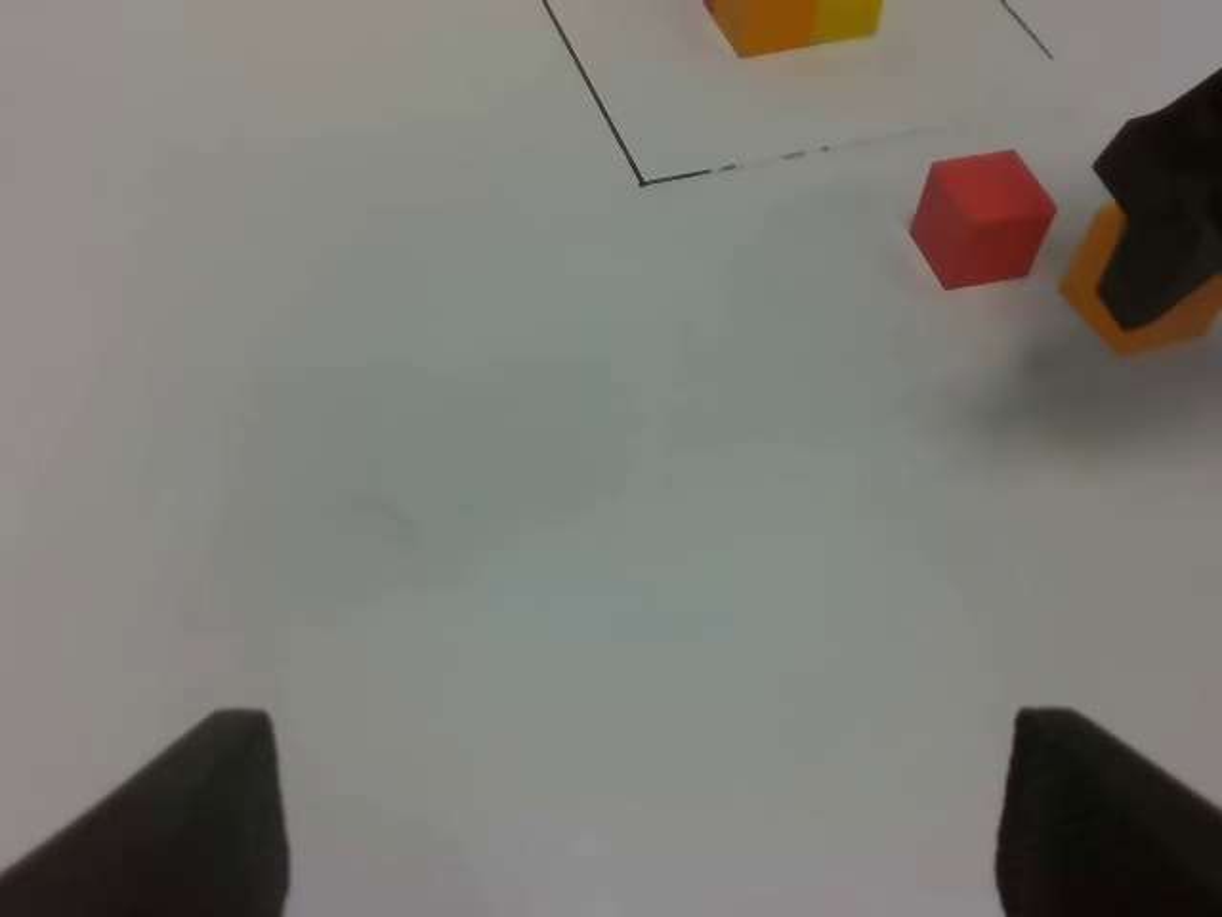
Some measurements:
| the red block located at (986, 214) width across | 6.2 centimetres |
